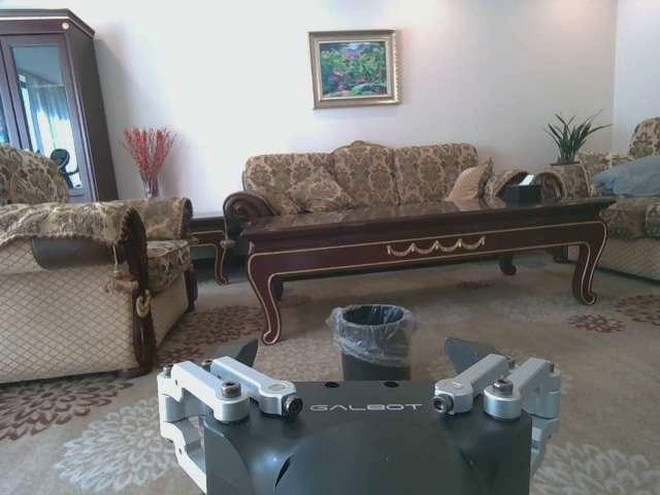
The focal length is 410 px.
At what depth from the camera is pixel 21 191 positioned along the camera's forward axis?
1.77m

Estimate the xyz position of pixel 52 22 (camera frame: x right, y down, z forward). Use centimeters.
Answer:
(-202.7, -167.5, 292.6)

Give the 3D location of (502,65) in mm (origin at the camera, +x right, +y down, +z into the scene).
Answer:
(1607, -1769, 3806)

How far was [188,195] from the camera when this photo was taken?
3.61 m

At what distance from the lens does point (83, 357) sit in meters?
1.47

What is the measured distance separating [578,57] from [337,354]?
3.98 metres

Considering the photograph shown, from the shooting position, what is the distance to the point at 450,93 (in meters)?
3.79

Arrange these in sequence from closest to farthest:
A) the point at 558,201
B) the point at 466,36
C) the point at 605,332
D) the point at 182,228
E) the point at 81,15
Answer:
the point at 605,332 < the point at 558,201 < the point at 182,228 < the point at 81,15 < the point at 466,36

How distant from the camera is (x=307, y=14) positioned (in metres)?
3.53

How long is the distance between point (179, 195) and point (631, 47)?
436.5cm

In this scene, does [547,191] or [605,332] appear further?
[547,191]

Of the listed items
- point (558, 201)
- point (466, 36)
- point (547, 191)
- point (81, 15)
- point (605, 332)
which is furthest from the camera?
point (466, 36)

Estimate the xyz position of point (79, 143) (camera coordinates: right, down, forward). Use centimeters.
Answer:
(-194.0, -84.3, 310.8)

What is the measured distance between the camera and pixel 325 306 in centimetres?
227.4

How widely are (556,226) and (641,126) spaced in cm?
158.9

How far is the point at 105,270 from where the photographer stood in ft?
4.76

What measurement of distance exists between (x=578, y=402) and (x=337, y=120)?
310.2cm

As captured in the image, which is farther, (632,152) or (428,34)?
(428,34)

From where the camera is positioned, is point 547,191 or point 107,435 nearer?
point 107,435

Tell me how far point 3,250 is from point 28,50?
2565 millimetres

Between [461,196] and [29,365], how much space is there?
2925 mm

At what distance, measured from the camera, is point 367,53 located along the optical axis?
363.3cm

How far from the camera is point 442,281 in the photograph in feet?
8.60
